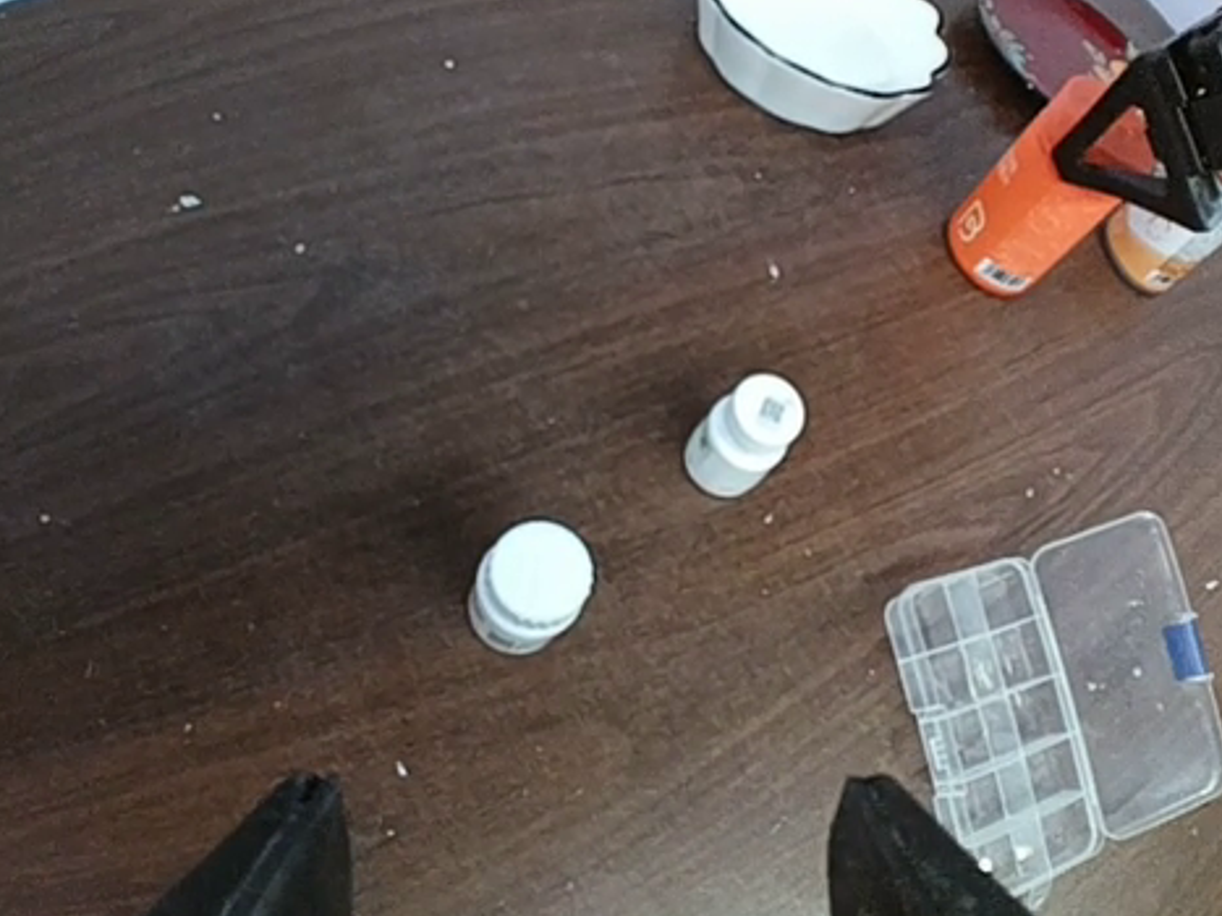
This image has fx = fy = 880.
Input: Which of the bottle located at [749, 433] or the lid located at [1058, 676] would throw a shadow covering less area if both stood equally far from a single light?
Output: the bottle
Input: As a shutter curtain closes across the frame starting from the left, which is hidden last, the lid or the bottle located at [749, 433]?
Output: the lid
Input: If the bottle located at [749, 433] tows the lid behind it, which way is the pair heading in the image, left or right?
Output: left
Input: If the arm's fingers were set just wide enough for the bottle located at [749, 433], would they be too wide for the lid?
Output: no
